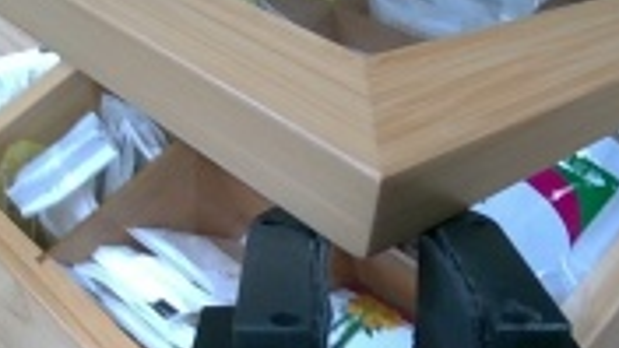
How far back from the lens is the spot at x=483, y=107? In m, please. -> 0.099 metres.
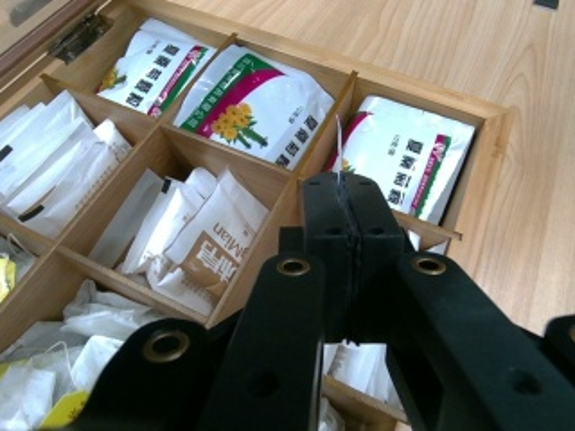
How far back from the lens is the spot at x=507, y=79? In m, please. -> 0.299 metres.
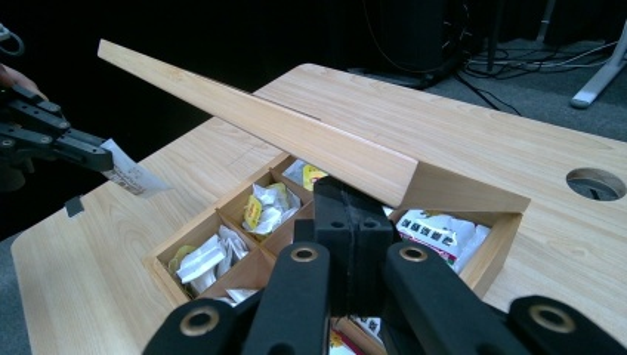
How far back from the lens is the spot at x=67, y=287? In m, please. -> 0.375 metres.
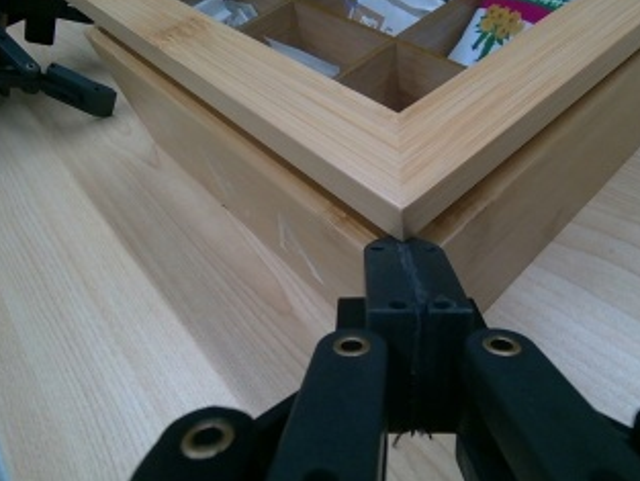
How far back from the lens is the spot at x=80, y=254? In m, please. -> 0.249 metres.
